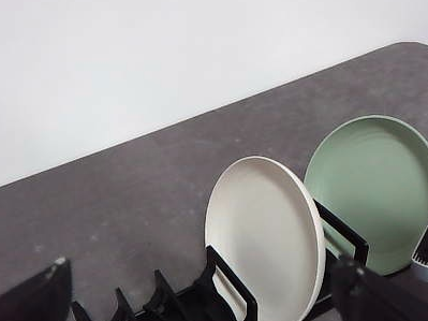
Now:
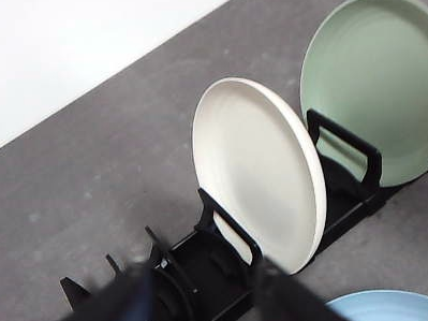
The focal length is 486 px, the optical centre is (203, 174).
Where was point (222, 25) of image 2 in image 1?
[236, 117]
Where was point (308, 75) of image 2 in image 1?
[313, 171]
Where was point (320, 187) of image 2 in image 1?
[321, 259]
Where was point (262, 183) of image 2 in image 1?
[265, 251]
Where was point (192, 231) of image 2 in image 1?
[191, 285]
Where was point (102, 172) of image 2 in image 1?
[110, 220]
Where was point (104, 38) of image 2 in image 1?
[133, 106]
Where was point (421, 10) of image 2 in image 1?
[416, 137]
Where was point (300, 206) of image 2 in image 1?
[299, 275]
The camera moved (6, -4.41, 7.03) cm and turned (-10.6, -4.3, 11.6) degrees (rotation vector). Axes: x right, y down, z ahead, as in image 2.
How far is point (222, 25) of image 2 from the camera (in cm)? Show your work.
In image 1: (236, 117)
Lens distortion: small
With the camera's turn undone = (236, 117) rotated by (10.6, 4.3, -11.6) degrees = (253, 13)
Shift in x = 253 - 222 = 31 px
Pixels from centre = 253 - 203 = 50 px
Depth = (focal length * move right - pixels from centre * move ahead) / shift = (486 * 6 - 50 * 7.03) / 31 = (2916 - 351.5) / 31 = 2564.5 / 31 = 82.7 cm
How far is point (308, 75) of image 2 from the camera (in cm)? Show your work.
In image 1: (313, 171)
Lens distortion: small
With the camera's turn undone = (313, 171) rotated by (10.6, 4.3, -11.6) degrees = (343, 52)
Shift in x = 343 - 308 = 35 px
Pixels from centre = 343 - 203 = 140 px
Depth = (focal length * move right - pixels from centre * move ahead) / shift = (486 * 6 - 140 * 7.03) / 35 = (2916 - 984.2) / 35 = 1931.8 / 35 = 55.2 cm
